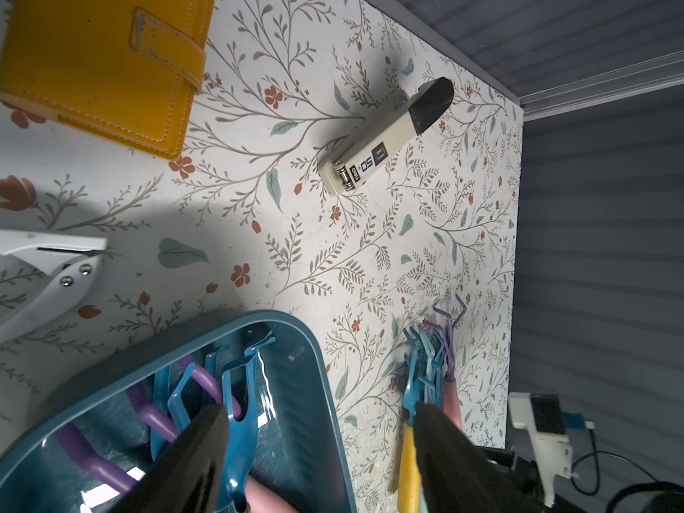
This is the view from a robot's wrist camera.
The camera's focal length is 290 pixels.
Question: How far does the camera sit from the point at (43, 50)?
Answer: 11.7 cm

Question: How far does the camera sit from the point at (389, 314)?
Answer: 34.0 cm

Question: How far does the camera sit from the point at (358, 328)?
Answer: 30.5 cm

Question: How far does the camera sit from the point at (285, 379)?
Answer: 22.2 cm

Question: How far does the camera sit from the point at (161, 289)?
Answer: 17.3 cm

Question: How far does the camera sit from the point at (626, 120)?
Answer: 54.0 cm

